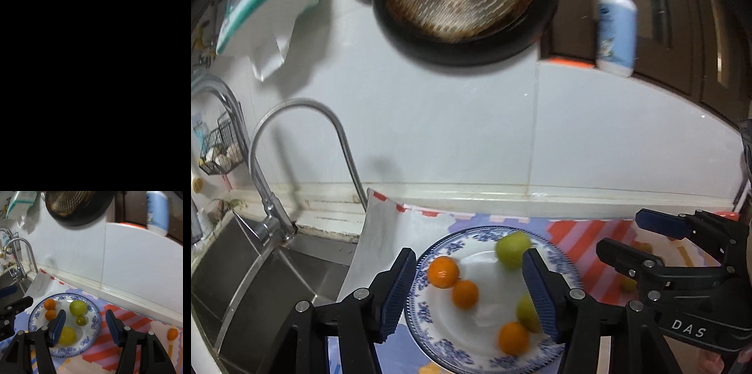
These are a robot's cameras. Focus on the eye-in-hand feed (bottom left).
Need depth of the big green apple located at (77, 307) from the camera.
[A] 320 mm
[B] 228 mm
-> [B] 228 mm
Given the round blue-and-white patterned china plate located at (95, 326) and the striped colourful mat located at (106, 344), return the one closer to the camera.
[A] the round blue-and-white patterned china plate
[B] the striped colourful mat
-> [B] the striped colourful mat
What's the small green round fruit located at (80, 321)'s width?
[A] 48 mm
[B] 27 mm
-> [B] 27 mm
